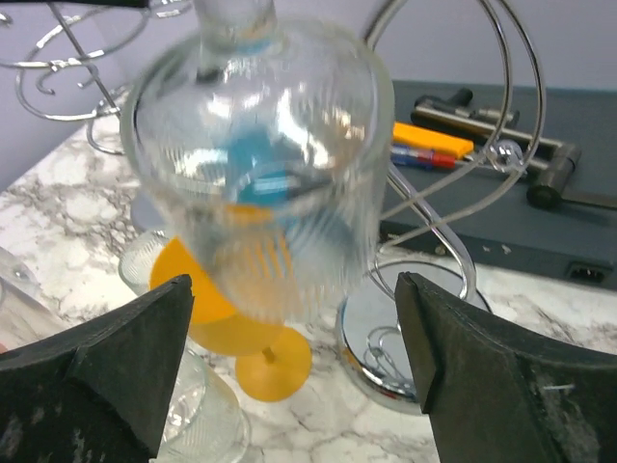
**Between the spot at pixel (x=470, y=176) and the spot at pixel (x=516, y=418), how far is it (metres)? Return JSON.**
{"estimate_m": 0.394}

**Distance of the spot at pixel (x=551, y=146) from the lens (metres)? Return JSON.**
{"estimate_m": 0.400}

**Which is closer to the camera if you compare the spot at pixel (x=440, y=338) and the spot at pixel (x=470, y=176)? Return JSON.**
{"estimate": "spot at pixel (x=440, y=338)"}

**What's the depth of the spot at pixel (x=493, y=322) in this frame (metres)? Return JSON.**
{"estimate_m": 0.093}

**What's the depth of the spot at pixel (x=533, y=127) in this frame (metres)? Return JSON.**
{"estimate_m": 0.457}

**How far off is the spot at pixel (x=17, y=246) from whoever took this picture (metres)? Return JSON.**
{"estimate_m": 0.542}

